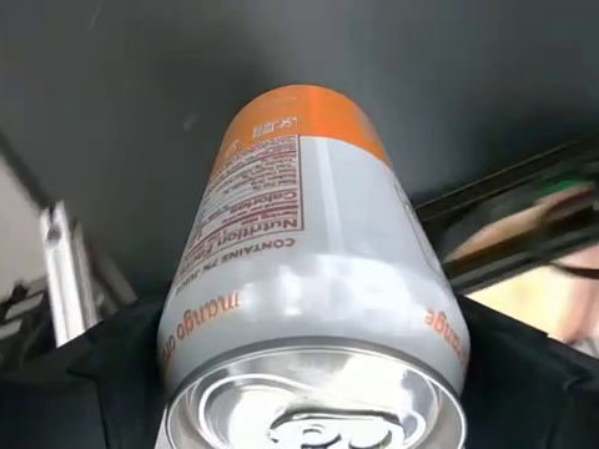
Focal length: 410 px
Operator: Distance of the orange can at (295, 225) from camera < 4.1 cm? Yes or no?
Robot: No
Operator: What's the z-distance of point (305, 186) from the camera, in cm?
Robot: 8.8 cm
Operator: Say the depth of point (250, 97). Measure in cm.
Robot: 24.4 cm
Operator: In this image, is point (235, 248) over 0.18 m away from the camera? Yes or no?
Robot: No
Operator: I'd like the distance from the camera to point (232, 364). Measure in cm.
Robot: 6.6 cm
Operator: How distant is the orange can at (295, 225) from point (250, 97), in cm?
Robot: 18.5 cm
